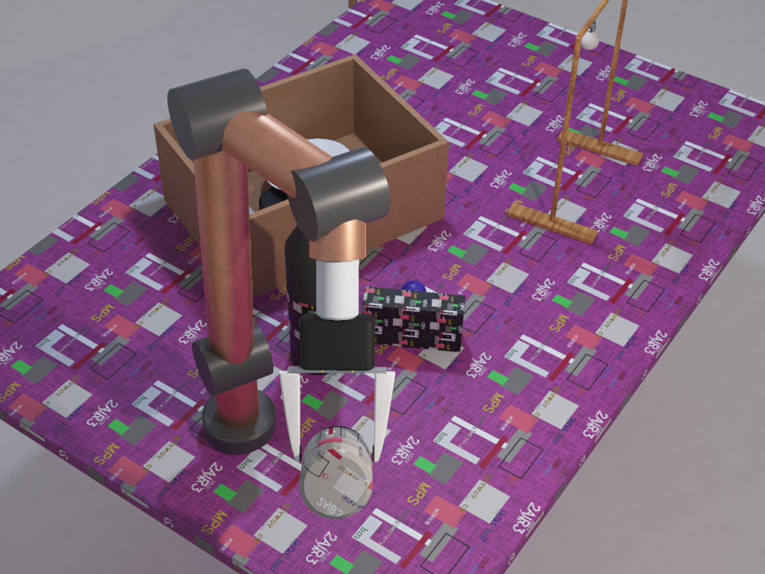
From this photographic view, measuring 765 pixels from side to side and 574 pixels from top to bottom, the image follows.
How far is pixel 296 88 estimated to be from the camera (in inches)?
86.70

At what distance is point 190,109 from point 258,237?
62.3cm

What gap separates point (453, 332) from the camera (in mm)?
1927

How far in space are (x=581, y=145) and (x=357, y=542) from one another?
965 mm

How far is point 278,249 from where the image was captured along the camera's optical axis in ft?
6.556

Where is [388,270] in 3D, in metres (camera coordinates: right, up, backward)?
(0.011, 0.028, -2.089)

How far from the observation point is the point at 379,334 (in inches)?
76.80

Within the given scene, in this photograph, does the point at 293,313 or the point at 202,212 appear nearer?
the point at 202,212

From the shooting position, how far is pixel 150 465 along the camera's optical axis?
5.884 ft

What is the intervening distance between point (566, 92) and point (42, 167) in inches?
66.46

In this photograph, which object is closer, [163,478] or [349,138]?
[163,478]

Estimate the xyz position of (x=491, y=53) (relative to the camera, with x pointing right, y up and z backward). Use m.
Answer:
(0.226, 0.481, -2.551)

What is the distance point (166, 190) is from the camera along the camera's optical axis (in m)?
2.170

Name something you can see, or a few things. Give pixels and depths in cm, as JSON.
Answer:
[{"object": "bulb", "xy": [590, 38], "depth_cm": 195.6}, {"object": "box", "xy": [415, 318], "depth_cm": 191.6}]

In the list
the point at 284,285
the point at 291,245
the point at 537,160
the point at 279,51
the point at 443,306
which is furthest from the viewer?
the point at 279,51

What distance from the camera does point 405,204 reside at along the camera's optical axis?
6.901 ft

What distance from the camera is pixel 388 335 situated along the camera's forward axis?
195.0cm

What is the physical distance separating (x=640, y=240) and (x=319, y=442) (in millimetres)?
938
